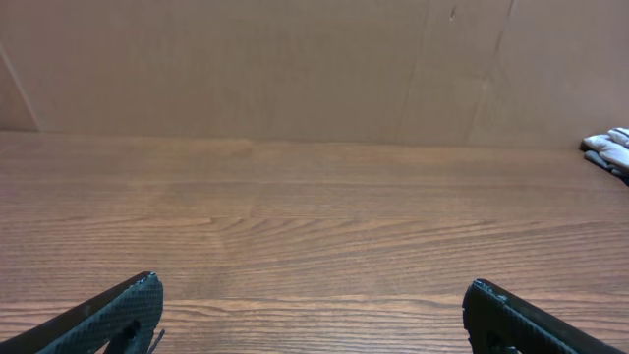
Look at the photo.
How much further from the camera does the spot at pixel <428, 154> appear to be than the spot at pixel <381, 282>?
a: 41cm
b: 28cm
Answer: b: 28cm
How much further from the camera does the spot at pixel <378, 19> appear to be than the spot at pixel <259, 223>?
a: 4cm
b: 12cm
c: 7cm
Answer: b: 12cm
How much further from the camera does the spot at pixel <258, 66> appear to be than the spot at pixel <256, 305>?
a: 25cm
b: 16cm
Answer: a: 25cm
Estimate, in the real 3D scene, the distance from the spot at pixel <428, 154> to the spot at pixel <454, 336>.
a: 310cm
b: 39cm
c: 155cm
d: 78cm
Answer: b: 39cm
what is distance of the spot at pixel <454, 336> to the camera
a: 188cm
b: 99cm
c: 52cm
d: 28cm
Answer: d: 28cm
